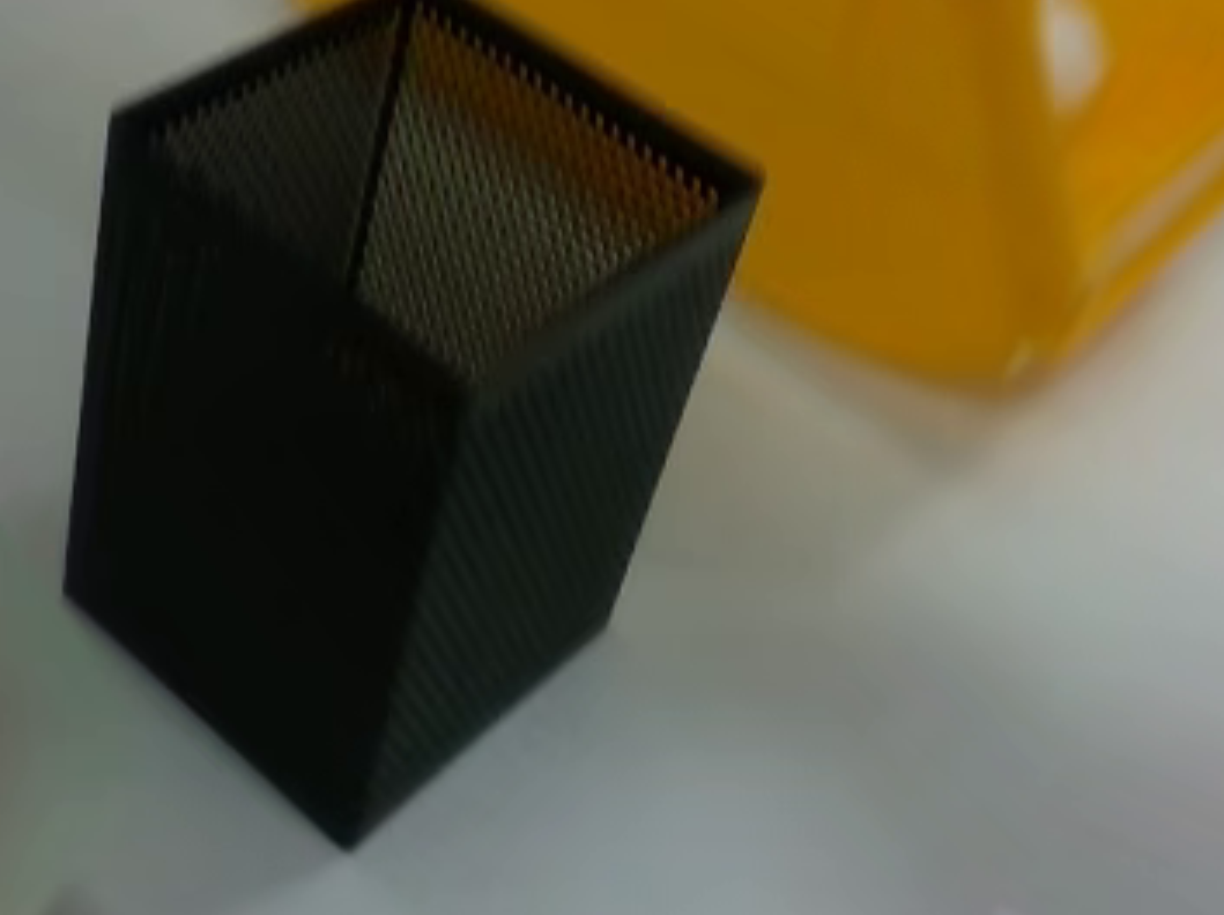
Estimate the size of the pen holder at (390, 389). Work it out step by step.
Actual size ~ 12.8 cm
Edge pixels: (227, 743), (488, 12)
Apparent size = sqrt((488 - 227)**2 + (743 - 12)**2) = 776 px
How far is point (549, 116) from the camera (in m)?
0.343
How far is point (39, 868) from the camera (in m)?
0.273
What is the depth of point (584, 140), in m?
0.339
